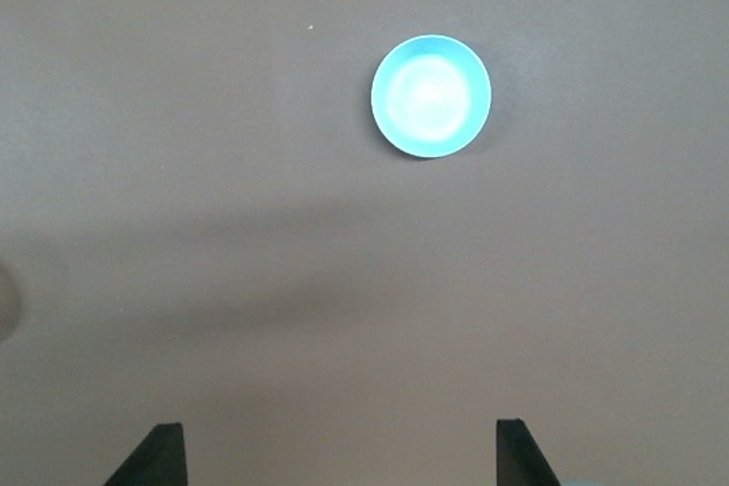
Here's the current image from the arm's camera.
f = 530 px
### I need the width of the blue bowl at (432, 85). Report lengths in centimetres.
Around 12.3 centimetres

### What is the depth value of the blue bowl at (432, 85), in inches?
Around 22.0 inches

